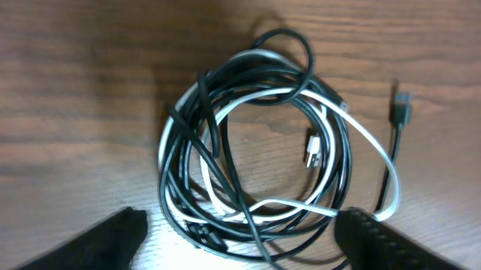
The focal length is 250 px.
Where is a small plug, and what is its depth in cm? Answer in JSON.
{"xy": [313, 157], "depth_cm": 20.4}
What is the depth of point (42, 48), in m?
0.142
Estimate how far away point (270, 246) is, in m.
0.203
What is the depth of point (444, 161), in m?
0.260
